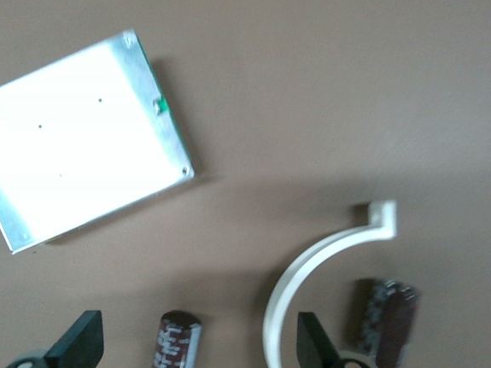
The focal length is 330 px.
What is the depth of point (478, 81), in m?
0.245
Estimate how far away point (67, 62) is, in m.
0.204
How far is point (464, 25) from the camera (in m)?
0.243
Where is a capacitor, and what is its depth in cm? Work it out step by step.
Pixel: (175, 351)
Edges: (156, 347), (196, 355)
Apparent span = √((196 - 156)² + (355 - 347)²) = 41 px
Actual span ≈ 2.9 cm
Depth = focal length · actual span / apparent span = 330 · 2.9 / 41 = 23.3 cm
